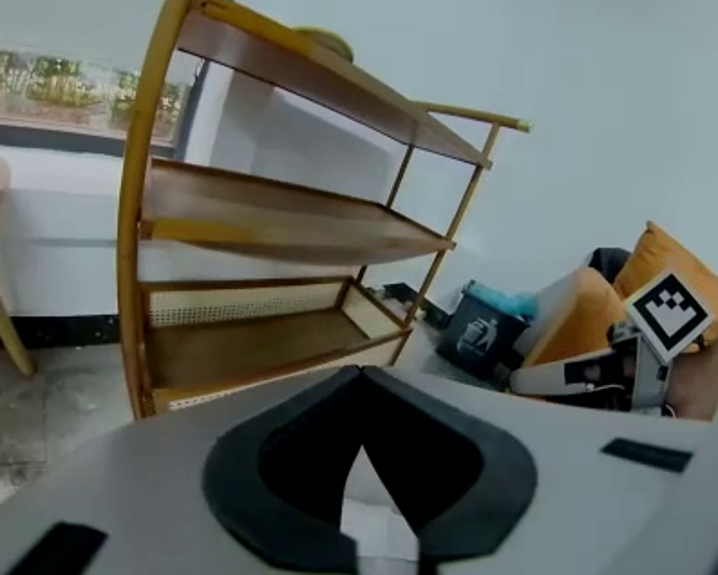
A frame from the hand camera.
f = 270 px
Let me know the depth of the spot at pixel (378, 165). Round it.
75 centimetres

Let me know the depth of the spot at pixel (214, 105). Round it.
44 centimetres

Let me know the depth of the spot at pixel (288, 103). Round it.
49 centimetres

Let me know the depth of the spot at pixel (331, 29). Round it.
45 centimetres

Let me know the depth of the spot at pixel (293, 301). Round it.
83 centimetres

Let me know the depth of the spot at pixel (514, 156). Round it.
95 centimetres

